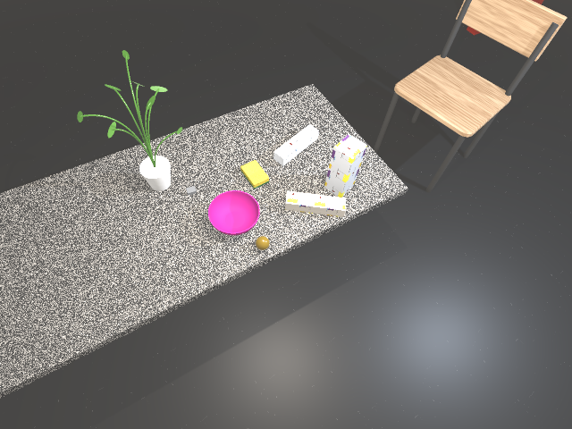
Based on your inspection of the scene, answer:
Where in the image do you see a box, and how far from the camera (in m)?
[315,204], 1.131 m

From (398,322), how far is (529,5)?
4.764ft

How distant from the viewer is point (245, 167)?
1.207 meters

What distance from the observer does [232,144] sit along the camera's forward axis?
1.291 m

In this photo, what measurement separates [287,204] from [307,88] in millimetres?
577

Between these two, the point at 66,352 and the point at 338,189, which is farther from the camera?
the point at 338,189

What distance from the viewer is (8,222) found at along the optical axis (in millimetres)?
1080

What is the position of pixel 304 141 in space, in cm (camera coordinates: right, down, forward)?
(6.1, -24.3, 126.4)

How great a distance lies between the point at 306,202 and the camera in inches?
44.57

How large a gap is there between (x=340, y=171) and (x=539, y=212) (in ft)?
5.072

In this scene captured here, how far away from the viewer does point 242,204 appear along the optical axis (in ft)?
3.753

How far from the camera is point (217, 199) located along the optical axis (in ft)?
3.667

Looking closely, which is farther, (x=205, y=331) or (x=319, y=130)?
(x=205, y=331)

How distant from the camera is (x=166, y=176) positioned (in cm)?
112.2

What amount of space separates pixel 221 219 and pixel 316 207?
11.25 inches

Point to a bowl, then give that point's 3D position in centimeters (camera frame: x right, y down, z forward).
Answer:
(233, 213), at (-15.7, -0.4, 113.7)

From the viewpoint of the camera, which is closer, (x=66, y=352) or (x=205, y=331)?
(x=66, y=352)

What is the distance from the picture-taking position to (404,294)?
1752 mm

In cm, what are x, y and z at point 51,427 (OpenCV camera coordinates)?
(-86.1, 78.3, 139.1)
